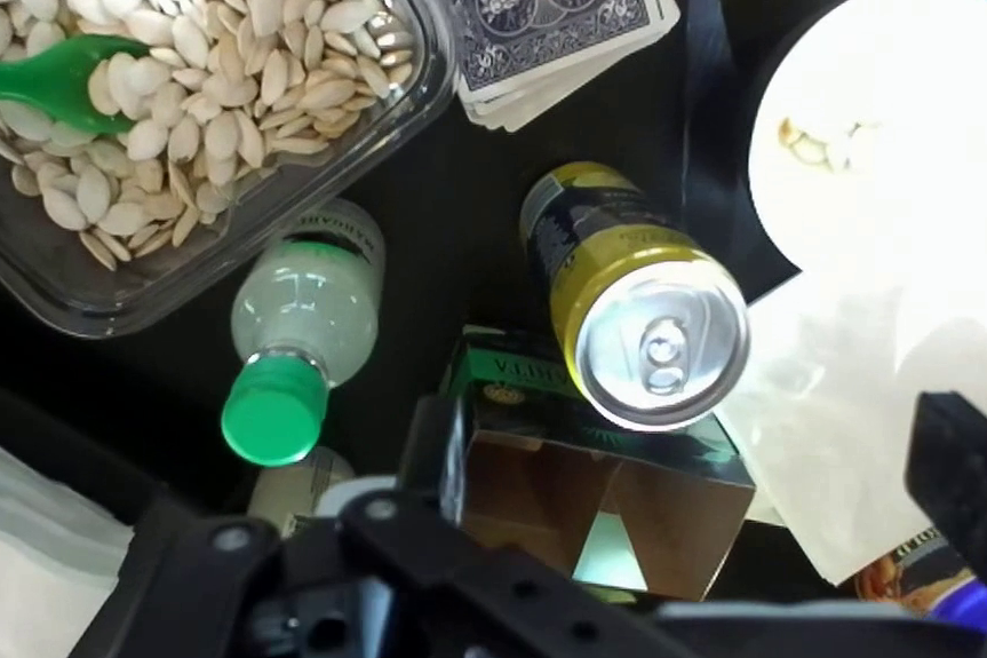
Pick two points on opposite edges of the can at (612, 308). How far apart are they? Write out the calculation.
Actual size ≈ 5.4 cm
Endpoints: (565, 361), (682, 232)
Apparent size = √((682 - 565)² + (361 - 232)²) = 174 px
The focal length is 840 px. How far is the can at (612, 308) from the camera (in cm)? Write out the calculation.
Depth = focal length × actual size / apparent size = 840 × 5.4 / 174 = 26.1 cm
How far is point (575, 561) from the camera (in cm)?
32.3
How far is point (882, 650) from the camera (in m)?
0.090
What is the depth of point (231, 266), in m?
0.311
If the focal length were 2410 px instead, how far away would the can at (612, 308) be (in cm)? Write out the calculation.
Depth = focal length × actual size / apparent size = 2410 × 5.4 / 174 = 74.8 cm
